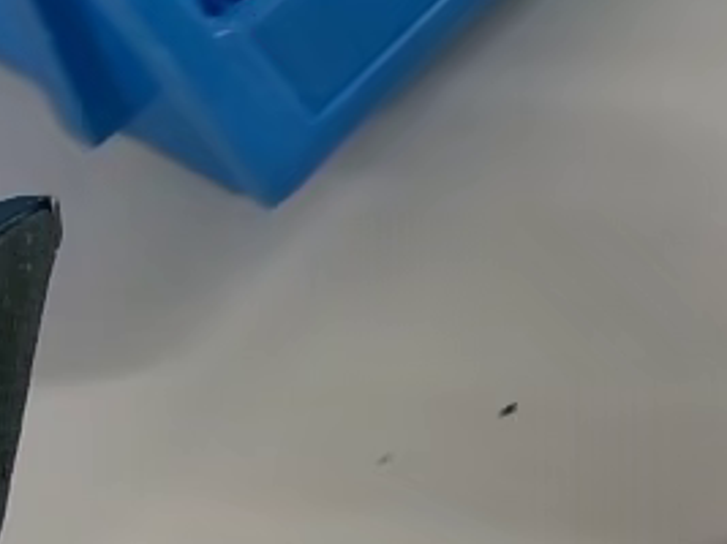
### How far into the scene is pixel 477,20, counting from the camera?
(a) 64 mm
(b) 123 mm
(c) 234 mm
(c)

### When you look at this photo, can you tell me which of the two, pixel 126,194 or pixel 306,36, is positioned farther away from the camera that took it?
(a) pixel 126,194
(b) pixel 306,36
(a)

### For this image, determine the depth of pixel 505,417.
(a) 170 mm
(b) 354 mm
(a)

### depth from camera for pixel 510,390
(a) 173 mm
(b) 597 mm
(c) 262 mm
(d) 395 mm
(a)

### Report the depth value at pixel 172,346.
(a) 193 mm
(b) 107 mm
(a)

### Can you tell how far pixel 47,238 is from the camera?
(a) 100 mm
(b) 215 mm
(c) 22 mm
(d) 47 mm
(a)

